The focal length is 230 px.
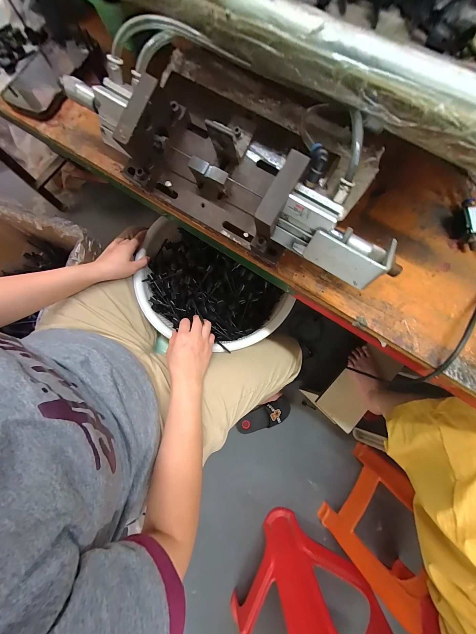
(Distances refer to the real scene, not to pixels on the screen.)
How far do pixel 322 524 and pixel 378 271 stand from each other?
41.67 inches

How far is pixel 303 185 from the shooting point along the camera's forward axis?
0.737ft

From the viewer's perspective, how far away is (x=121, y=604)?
0.526ft

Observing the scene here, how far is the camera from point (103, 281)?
44.9 cm

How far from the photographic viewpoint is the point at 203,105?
301 mm

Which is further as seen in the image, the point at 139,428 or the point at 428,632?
the point at 428,632

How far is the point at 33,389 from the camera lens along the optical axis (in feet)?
0.627

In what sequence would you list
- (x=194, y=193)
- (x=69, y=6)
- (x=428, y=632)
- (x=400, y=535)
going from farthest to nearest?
(x=400, y=535), (x=428, y=632), (x=69, y=6), (x=194, y=193)

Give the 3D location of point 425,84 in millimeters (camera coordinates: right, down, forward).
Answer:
(153, -190, 184)

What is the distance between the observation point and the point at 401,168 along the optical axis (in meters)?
0.321

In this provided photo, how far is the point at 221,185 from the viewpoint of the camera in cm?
26.7

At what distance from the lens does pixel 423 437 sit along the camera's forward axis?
0.428m

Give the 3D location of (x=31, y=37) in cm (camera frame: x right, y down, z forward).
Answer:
(-34.6, -46.9, 37.9)

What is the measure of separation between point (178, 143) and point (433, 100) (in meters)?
0.262

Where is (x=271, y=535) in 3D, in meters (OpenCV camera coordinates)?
(0.122, 0.802, 0.830)

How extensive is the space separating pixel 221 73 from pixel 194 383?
446mm

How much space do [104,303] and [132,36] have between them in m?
0.365

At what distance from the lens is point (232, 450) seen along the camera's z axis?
0.919 metres

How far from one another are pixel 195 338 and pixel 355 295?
0.258m

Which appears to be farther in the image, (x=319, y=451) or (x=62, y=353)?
(x=319, y=451)

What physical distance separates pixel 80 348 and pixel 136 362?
0.264 feet

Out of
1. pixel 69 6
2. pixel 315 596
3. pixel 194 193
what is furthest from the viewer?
pixel 315 596
